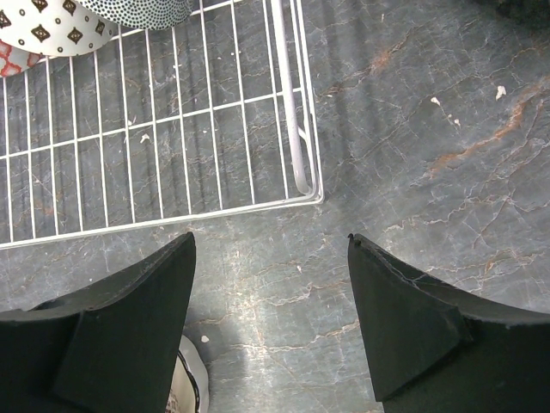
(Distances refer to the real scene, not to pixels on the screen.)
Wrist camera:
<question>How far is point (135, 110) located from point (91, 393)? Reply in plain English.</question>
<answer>Straight line: 0.32 m.</answer>
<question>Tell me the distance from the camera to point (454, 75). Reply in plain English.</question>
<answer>That's 0.27 m.</answer>
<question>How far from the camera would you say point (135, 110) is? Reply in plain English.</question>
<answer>I'd say 0.34 m.</answer>
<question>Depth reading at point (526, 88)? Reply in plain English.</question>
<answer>I'd say 0.26 m.</answer>
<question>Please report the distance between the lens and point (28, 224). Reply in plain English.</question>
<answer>Maybe 0.36 m.</answer>
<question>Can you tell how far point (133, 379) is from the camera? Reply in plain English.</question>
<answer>0.08 m.</answer>
